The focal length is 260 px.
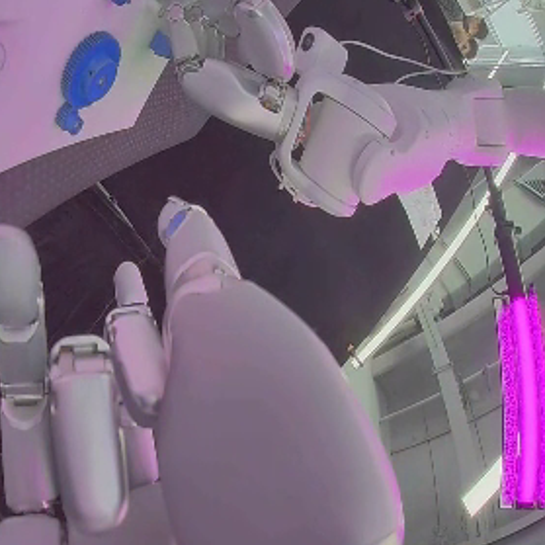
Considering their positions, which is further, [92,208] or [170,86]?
[92,208]

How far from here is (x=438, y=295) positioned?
283.7 cm

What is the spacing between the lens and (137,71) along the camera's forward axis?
25.4cm

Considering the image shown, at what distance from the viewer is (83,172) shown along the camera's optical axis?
293 millimetres

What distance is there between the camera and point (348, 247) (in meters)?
1.16

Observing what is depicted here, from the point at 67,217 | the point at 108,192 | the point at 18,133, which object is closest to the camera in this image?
the point at 18,133

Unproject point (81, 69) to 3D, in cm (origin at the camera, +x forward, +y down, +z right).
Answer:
(15.2, -13.9, -14.0)

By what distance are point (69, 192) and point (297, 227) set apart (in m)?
0.90

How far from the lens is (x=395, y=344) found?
2.86 m

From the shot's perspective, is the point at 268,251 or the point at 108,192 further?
the point at 268,251

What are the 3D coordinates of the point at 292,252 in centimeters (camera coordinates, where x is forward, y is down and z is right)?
(111.1, -6.5, 8.2)

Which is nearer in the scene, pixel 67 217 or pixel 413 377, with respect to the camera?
pixel 67 217

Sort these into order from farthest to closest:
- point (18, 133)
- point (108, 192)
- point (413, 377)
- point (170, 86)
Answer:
point (413, 377) → point (108, 192) → point (170, 86) → point (18, 133)

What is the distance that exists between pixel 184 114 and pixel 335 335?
0.99 meters

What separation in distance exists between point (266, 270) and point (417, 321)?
243.0 cm

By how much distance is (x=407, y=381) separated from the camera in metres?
2.77

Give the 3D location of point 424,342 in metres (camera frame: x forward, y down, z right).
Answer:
(2.740, 0.560, 1.740)

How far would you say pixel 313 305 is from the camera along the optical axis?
117.6 centimetres

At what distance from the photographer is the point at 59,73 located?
144 millimetres

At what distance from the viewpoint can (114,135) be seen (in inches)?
12.30

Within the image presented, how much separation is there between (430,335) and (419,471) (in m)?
1.12

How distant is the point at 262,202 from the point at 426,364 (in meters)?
2.64

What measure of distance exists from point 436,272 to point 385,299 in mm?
1516
